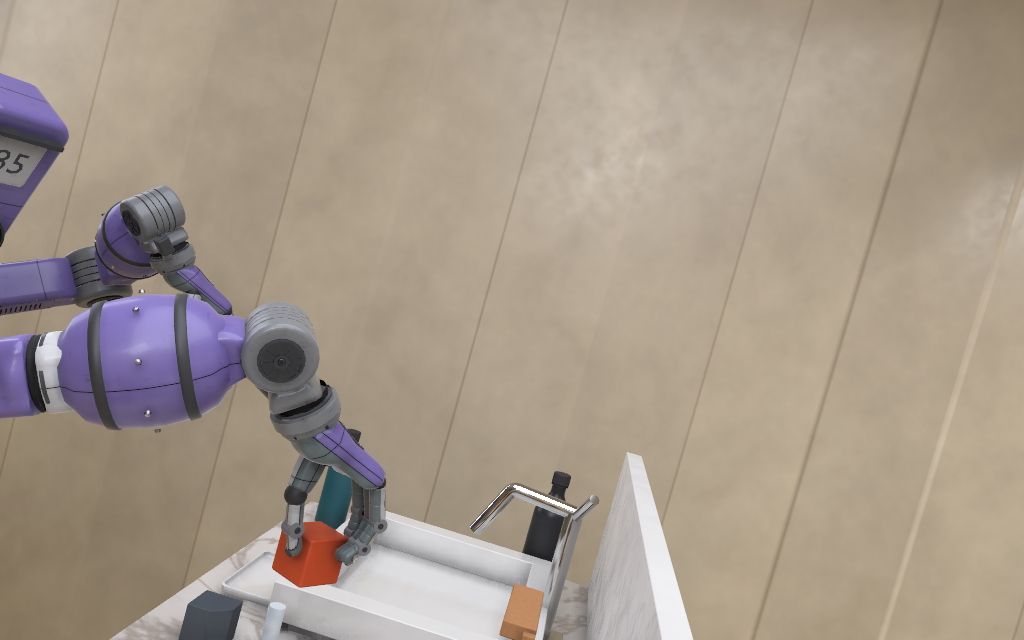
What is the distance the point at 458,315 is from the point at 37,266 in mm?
1055

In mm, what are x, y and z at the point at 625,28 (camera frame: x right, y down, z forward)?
(292, -750, 2126)

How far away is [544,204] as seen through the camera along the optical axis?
215.6 cm

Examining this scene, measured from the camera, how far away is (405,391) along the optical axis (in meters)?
2.20

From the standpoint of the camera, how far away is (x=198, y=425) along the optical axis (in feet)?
7.44

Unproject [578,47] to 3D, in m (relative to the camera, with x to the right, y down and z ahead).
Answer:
(0.172, -0.706, 2.139)

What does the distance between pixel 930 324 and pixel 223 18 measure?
201.2 cm

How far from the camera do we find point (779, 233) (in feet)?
6.87

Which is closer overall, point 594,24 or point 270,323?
point 270,323

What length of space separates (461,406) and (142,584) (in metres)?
1.03

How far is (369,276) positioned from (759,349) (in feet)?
3.40

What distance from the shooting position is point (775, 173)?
2.09 meters

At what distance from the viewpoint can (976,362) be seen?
6.728 ft

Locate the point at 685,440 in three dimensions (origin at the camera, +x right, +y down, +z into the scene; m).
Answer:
(0.447, 0.311, 2.129)

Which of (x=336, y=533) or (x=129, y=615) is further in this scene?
(x=129, y=615)

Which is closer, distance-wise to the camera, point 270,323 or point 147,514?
point 270,323

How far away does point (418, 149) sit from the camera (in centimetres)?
218.8

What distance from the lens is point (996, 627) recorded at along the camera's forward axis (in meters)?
2.06

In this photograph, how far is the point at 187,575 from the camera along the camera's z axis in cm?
227.8

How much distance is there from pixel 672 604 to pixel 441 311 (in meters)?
1.48

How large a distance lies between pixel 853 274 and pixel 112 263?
5.514ft

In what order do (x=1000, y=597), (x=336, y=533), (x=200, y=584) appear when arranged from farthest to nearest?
(x=1000, y=597) > (x=200, y=584) > (x=336, y=533)

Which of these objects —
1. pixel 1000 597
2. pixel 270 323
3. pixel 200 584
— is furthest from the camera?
pixel 1000 597
